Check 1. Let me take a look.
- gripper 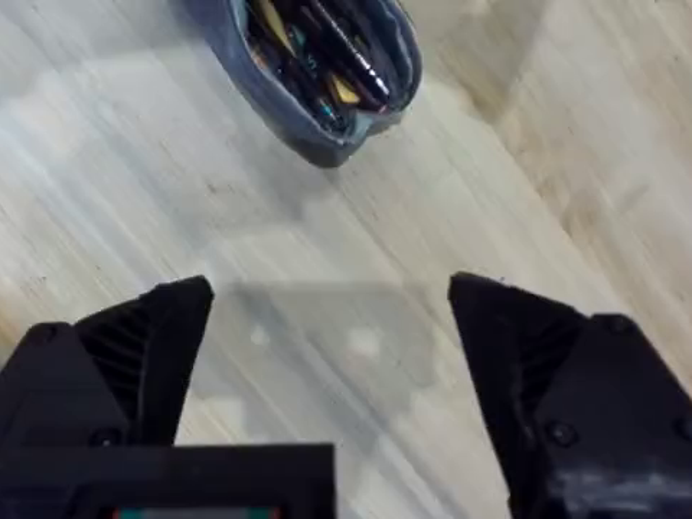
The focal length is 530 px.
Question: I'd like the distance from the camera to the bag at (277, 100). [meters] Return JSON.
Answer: {"answer_m": 0.367}

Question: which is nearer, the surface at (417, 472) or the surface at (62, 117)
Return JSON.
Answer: {"answer": "surface at (62, 117)"}

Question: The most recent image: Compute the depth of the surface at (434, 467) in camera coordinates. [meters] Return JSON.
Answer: {"answer_m": 0.439}

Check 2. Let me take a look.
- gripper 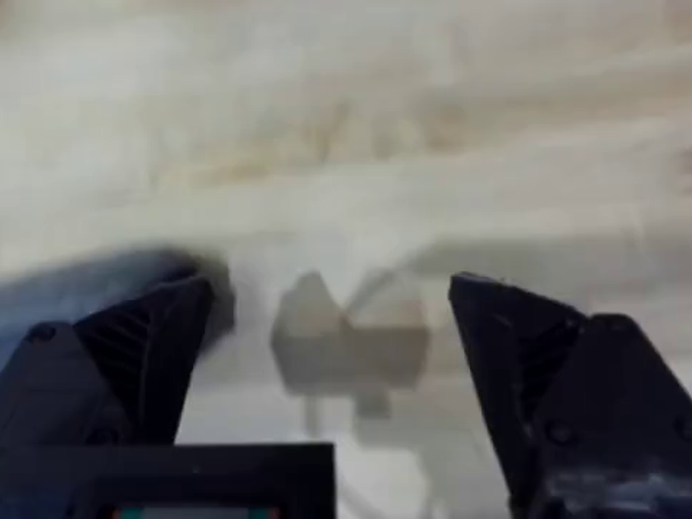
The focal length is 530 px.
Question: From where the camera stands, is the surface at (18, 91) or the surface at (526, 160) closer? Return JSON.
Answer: {"answer": "surface at (526, 160)"}

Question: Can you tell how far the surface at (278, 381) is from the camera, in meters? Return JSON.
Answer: {"answer_m": 0.326}

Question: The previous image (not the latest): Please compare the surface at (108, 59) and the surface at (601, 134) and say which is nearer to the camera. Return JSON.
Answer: {"answer": "surface at (108, 59)"}

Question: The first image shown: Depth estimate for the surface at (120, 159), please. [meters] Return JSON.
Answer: {"answer_m": 0.387}

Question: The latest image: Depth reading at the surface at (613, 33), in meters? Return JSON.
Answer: {"answer_m": 0.322}

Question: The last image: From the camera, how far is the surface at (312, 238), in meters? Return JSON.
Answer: {"answer_m": 0.333}

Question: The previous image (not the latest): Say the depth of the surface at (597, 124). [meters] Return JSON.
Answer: {"answer_m": 0.458}

